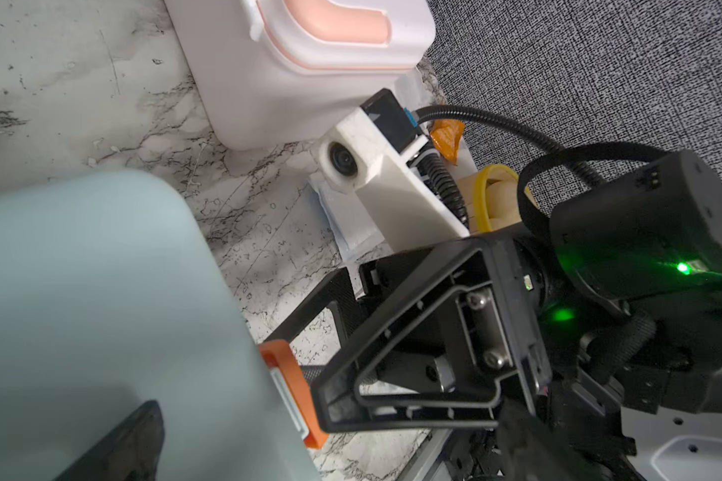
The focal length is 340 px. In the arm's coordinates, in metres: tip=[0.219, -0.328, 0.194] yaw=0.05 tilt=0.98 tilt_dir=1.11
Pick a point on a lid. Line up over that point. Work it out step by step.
Lid: pixel (343, 7)
Spot straight below the gripper: (170, 380)
Offset right in the picture ≈ 0.036 m
Offset up in the picture ≈ 0.200 m
Picture right, in the arm's axes = (cos(yaw), sin(yaw)) = (cos(0.05), sin(0.05)) = (0.999, 0.050)
Picture up, in the arm's axes = (-sin(yaw), cos(yaw)) = (-0.050, 0.999)
Move = offset right × picture right + offset up × picture up = 0.036 × (0.999, 0.050) + 0.200 × (-0.050, 0.999) = (0.026, 0.202) m
Goal = tip + move = (0.219, -0.328) + (0.026, 0.202) = (0.245, -0.126) m
Length of the move = √(0.026² + 0.202²) = 0.204 m
Already lined up (within 0.02 m)? 0.204 ≥ 0.02, so no
